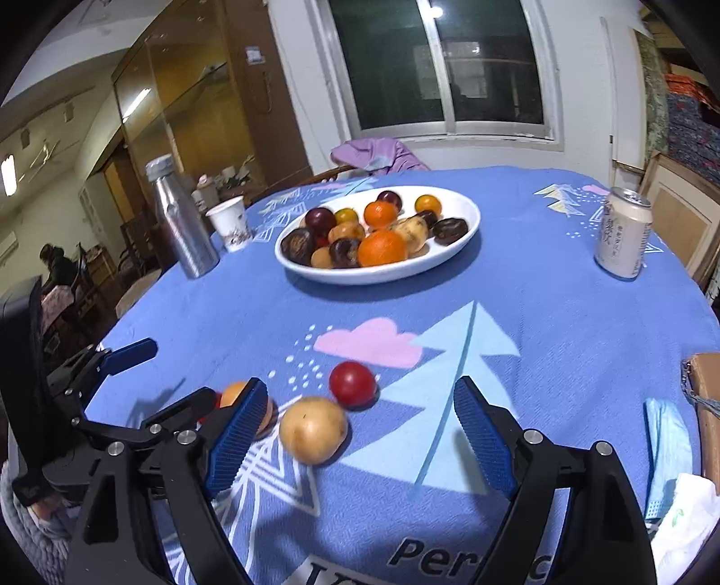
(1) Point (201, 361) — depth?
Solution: roughly 9.7 inches
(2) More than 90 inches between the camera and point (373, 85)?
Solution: nope
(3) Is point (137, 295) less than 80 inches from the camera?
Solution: yep
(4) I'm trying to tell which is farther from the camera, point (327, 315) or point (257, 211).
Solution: point (257, 211)
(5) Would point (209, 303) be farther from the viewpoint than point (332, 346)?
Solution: yep
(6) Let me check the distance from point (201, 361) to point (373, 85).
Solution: roughly 62.5 inches
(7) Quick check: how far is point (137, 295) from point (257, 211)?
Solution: roughly 55.6 inches
